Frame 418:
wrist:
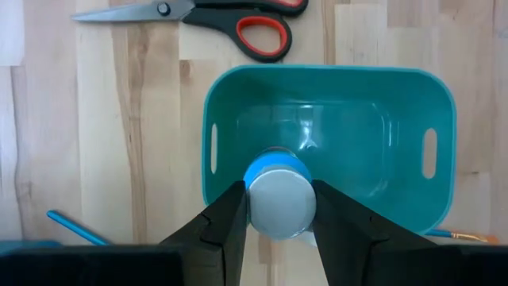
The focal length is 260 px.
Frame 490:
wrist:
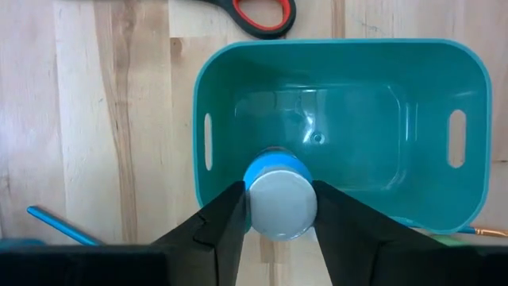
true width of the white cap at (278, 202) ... 24 millimetres
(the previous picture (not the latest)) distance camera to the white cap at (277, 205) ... 95 millimetres
